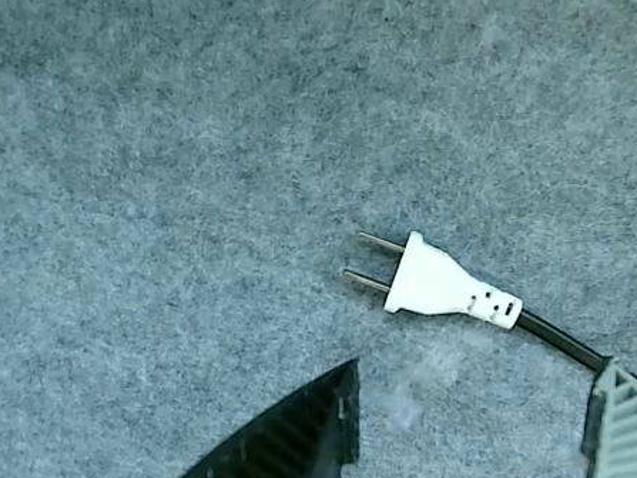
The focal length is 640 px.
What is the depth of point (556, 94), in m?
0.184
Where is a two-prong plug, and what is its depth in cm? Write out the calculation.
Position in the image: (429, 286)
Endpoints: (429, 314), (438, 249)
Size in pixels = √((438 − 429)² + (314 − 249)²) = 66 px
Actual size ≈ 1.9 cm
Distance from the camera = focal length × actual size / size in pixels = 640 × 1.9 / 66 = 18.4 cm
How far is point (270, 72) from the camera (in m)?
0.192
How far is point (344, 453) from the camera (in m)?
0.127
